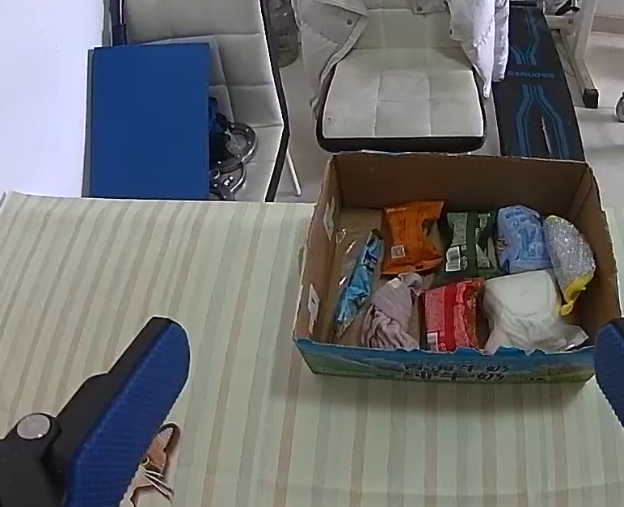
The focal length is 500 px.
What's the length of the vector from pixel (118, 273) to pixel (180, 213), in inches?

About 5.2 inches apart.

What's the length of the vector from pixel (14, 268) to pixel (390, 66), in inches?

About 43.2 inches apart.

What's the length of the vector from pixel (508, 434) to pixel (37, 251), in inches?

About 28.9 inches apart.

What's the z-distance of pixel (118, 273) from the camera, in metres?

Close to 0.691 metres.

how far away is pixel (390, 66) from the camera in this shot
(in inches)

I'd say 52.2 inches.

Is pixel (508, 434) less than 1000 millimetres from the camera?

Yes.

